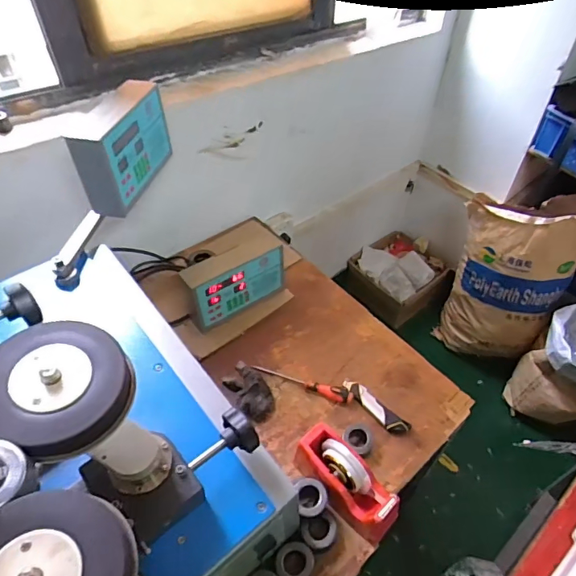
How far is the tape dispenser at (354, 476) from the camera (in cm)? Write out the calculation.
Opposite edges: (304, 434), (390, 528)
Physical size ~ 22.0 cm
Apparent size = sqrt((390 - 304)**2 + (528 - 434)**2) = 127 px
Focal length ~ 450 px
Distance from the camera = focal length * physical size / apparent size = 450 * 22.0 / 127 = 78.0 cm
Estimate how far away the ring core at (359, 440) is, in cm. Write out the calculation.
Opposite edges: (347, 427), (371, 450)
Physical size ~ 6.3 cm
Apparent size = sqrt((371 - 347)**2 + (450 - 427)**2) = 33 px
Distance from the camera = focal length * physical size / apparent size = 450 * 6.3 / 33 = 85.9 cm
